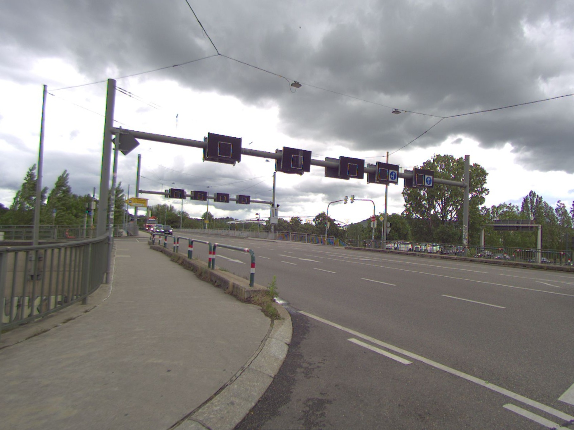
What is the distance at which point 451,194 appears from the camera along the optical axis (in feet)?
223

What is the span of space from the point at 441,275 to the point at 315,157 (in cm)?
1214

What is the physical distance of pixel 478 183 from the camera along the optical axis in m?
68.0

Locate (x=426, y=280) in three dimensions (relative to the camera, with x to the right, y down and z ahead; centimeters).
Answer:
(391, 177, 975)

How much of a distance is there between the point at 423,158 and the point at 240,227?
130ft

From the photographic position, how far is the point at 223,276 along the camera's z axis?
769cm

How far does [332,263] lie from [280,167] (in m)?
8.27

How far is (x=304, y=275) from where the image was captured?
10.3 metres

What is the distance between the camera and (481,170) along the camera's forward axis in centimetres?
6935

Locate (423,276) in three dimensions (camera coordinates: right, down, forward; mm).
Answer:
(4246, 1835, 10794)

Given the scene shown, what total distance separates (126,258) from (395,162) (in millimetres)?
17684

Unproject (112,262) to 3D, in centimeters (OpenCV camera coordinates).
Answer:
(-533, 140, 1103)

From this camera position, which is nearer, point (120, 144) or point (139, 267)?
point (120, 144)

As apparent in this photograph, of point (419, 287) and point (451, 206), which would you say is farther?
point (451, 206)

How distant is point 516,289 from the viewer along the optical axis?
8731 millimetres

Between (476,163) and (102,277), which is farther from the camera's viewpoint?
(476,163)

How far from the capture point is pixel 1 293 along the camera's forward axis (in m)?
27.1

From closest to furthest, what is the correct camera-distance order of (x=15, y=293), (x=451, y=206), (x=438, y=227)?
(x=15, y=293) < (x=438, y=227) < (x=451, y=206)

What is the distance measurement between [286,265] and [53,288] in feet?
79.6

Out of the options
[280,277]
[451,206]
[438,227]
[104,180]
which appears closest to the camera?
[280,277]

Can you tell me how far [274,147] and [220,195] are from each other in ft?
104

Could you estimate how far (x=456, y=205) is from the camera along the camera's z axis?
65886 millimetres

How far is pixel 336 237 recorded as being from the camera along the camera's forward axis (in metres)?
56.7
